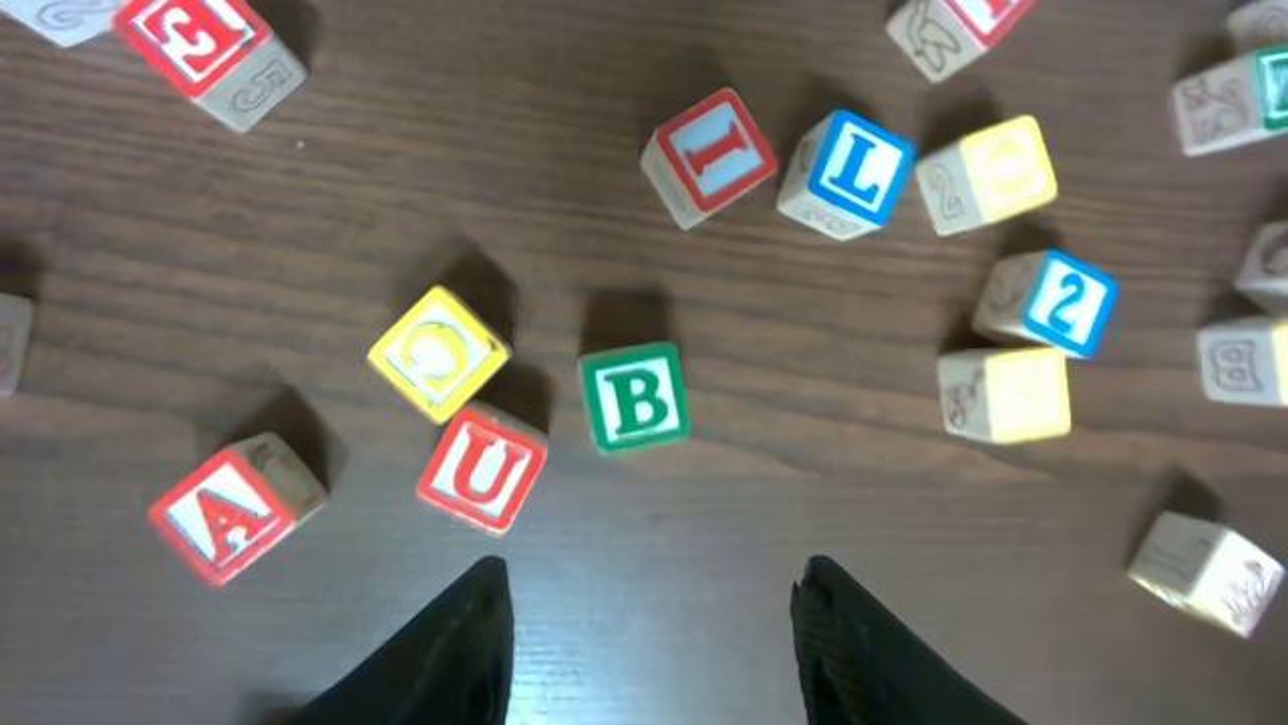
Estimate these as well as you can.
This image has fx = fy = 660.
Looking at the image, the red-lettered cube at column 248, row 496 is positioned relative to the skewed yellow cube at column 439, row 353 in this vertical direction: down.
Answer: to be horizontally centred in the photo, the skewed yellow cube at column 439, row 353 moves right.
